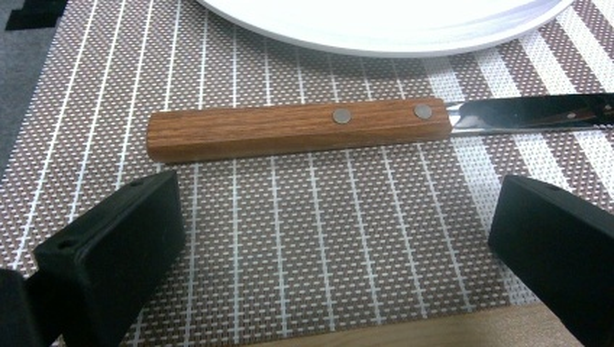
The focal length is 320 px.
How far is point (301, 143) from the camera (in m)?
0.10
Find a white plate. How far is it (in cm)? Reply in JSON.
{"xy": [371, 28], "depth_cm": 13.1}
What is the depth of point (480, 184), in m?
0.10
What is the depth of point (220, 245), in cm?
9.4
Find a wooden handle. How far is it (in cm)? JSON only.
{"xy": [212, 133], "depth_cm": 9.8}
